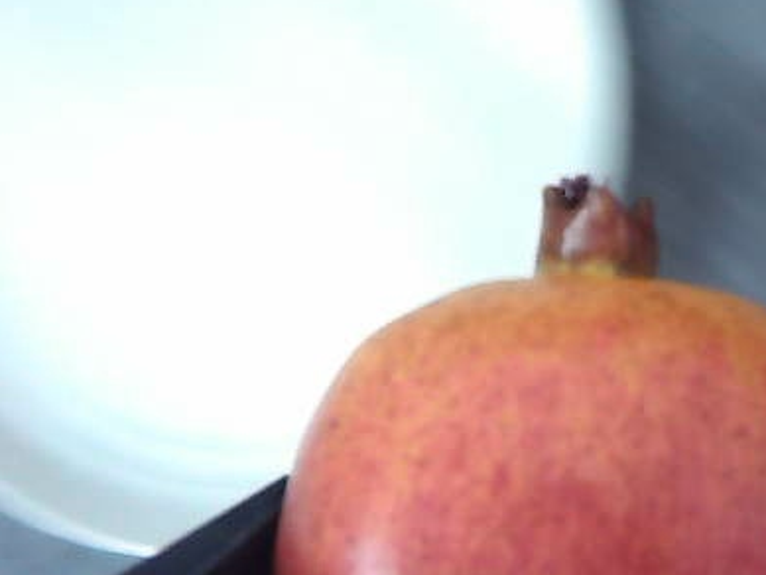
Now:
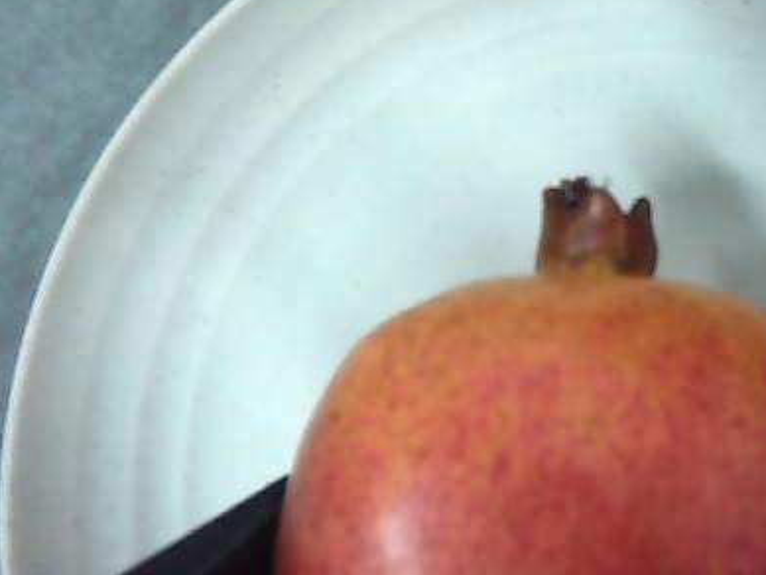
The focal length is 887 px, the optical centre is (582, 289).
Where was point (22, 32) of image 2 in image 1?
out of view
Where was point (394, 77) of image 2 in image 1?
out of view
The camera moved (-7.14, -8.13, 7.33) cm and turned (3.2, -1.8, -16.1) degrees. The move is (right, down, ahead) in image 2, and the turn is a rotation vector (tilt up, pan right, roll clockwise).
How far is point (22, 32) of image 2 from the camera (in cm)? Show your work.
In image 1: out of view, so can't triangulate
Depth ≈ 18.6 cm
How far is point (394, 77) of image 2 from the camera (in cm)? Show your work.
In image 1: out of view, so can't triangulate
Depth ≈ 16.0 cm
